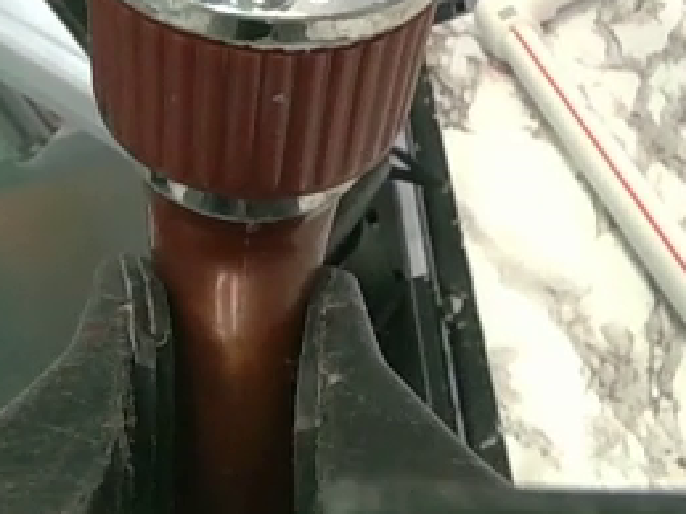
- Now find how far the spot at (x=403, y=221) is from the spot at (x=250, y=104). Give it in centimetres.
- Approx. 51.9 centimetres.
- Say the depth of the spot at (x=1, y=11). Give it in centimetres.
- Approx. 49.2 centimetres.
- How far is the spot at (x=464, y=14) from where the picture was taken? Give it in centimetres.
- Approx. 73.1 centimetres.
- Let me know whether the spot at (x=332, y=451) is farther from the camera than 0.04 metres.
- Yes.
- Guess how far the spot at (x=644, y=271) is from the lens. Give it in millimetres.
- Approx. 531 millimetres.
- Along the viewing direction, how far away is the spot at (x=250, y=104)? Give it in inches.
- Approx. 3.8 inches.
